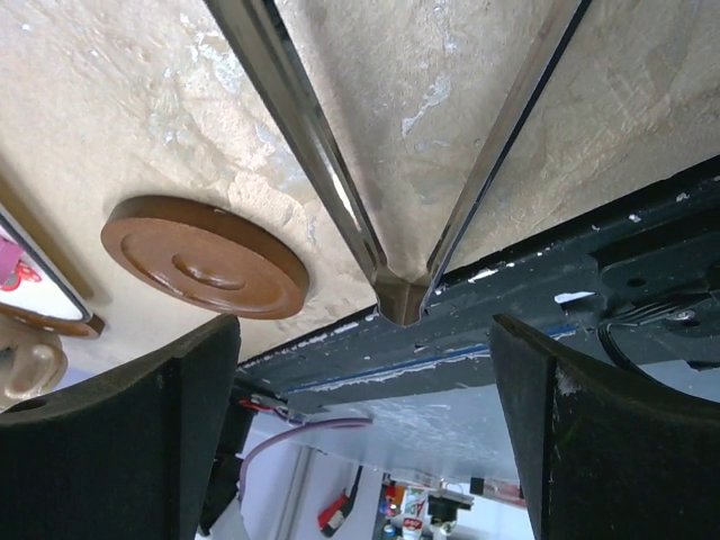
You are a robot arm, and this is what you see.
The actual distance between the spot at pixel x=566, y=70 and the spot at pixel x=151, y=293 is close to 30 cm.
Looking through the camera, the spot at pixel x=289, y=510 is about 100 cm away.
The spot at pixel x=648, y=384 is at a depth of 9 cm.
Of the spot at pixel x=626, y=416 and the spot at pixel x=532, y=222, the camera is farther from the spot at pixel x=532, y=222.
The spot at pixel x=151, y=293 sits 32 cm from the camera.
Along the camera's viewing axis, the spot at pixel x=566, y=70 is 11 cm out.
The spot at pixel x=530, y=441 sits 11 cm from the camera.
